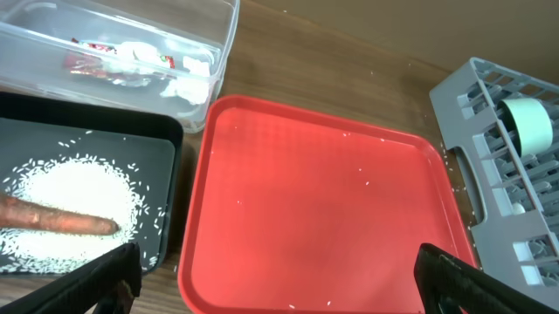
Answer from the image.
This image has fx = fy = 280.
* **the black tray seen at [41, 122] sideways distance from gripper:** 0.28 meters to the left
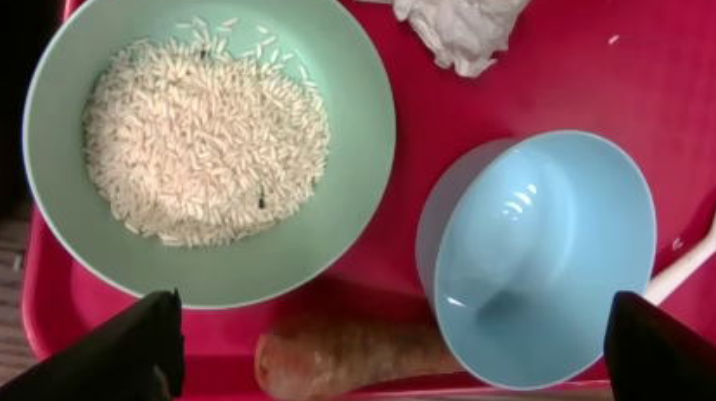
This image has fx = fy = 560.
* **the pale blue bowl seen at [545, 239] sideways distance from gripper:** 0.08 meters to the right
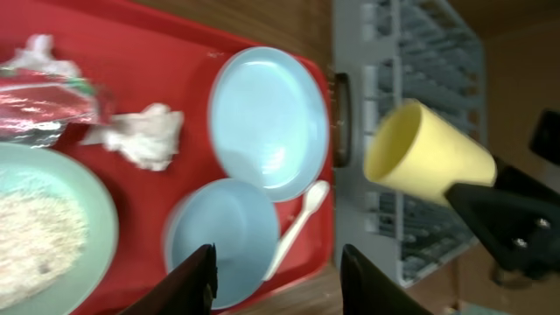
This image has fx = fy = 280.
* **the pale blue bowl seen at [224, 217] sideways distance from gripper:** 0.06 meters to the left
